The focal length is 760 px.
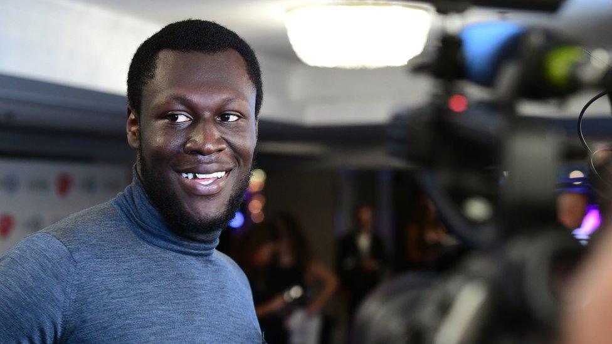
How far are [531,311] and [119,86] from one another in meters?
3.85

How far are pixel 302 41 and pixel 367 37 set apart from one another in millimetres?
350

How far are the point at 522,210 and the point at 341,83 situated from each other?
17.8 feet

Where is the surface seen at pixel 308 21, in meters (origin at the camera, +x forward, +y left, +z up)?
(3.53, -0.01, 0.70)

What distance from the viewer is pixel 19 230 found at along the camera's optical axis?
622 centimetres

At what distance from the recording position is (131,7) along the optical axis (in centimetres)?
384

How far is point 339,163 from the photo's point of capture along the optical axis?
889 centimetres

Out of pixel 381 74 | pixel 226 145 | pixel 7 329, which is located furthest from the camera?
pixel 381 74

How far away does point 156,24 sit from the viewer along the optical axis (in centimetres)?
425

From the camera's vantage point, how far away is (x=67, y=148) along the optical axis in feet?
24.2

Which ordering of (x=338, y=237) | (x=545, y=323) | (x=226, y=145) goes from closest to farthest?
(x=545, y=323) → (x=226, y=145) → (x=338, y=237)

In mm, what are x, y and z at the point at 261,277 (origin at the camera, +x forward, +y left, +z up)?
(4977, 295, -698)

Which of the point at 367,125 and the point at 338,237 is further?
the point at 338,237

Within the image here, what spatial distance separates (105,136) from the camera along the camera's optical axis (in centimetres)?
736

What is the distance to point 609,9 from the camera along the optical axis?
3768 millimetres

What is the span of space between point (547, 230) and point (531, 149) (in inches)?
2.4

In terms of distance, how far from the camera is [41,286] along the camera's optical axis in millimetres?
980

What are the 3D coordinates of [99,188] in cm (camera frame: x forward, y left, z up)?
(713, 195, -15)

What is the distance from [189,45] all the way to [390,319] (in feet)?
1.97

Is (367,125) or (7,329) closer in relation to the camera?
(7,329)

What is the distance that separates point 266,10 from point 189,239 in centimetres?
279

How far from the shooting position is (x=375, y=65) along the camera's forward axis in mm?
3736
